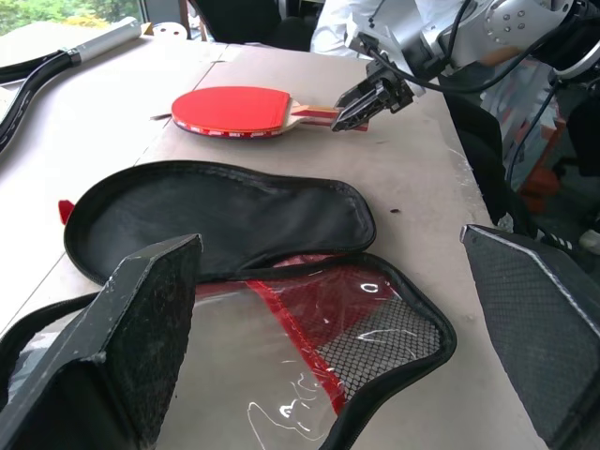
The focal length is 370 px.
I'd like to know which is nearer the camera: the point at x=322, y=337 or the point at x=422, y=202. the point at x=322, y=337
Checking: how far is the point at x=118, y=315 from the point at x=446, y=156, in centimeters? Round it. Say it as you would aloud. forty-five centimetres
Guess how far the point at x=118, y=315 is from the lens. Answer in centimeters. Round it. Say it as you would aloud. six centimetres
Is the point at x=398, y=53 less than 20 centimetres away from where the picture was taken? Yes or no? no
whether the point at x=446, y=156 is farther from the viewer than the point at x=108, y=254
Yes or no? yes
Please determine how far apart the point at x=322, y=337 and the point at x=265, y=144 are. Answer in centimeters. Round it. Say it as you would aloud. twenty-six centimetres
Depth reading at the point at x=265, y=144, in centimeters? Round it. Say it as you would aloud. forty-four centimetres
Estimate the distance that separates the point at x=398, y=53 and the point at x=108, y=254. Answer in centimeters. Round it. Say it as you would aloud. thirty-three centimetres
